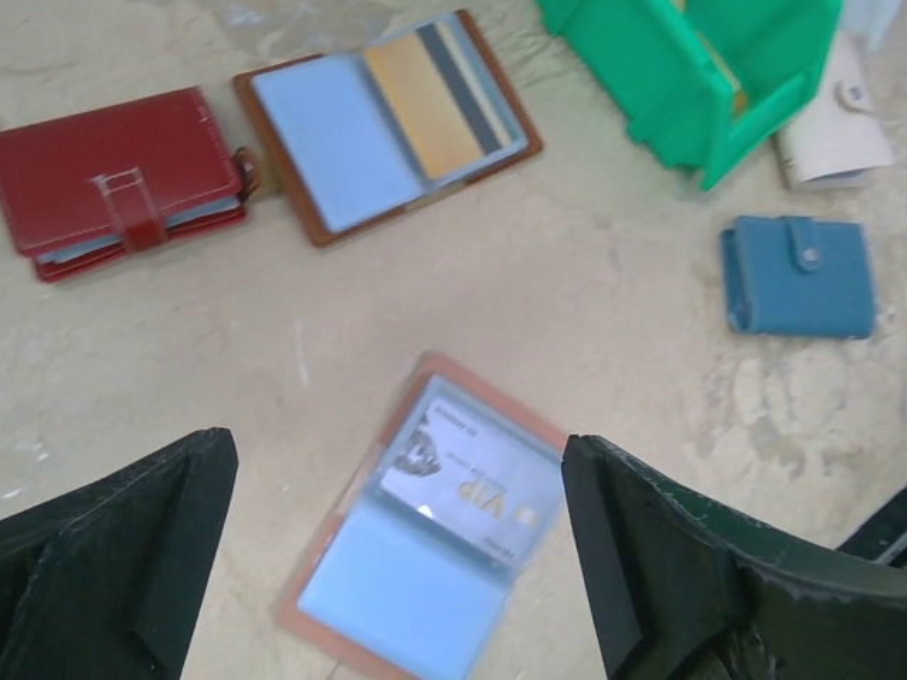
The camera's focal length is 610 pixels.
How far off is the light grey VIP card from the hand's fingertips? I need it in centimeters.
17.7 centimeters
